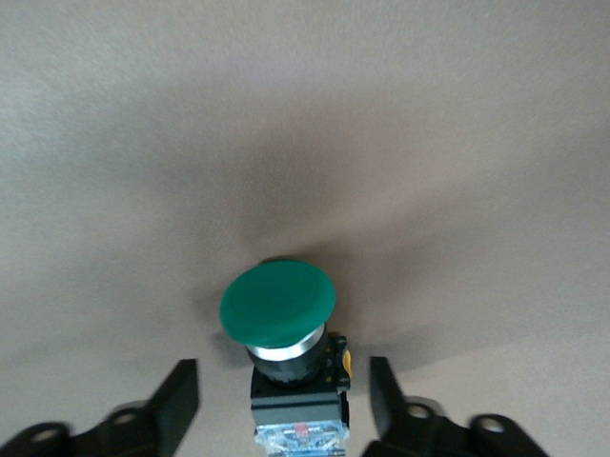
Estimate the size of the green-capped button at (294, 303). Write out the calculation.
Real size: about 3.7 cm
Edges: (221, 303), (334, 303)
Size in pixels = 334 - 221 = 113 px
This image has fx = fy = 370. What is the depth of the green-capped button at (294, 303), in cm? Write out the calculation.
Depth = focal length * real size / size in pixels = 370 * 3.7 / 113 = 12.1 cm
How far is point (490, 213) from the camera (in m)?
0.126
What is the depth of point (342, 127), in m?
0.114
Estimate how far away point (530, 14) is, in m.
0.099
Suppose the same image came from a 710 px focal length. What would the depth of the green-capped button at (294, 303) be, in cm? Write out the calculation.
Depth = focal length * real size / size in pixels = 710 * 3.7 / 113 = 23.2 cm
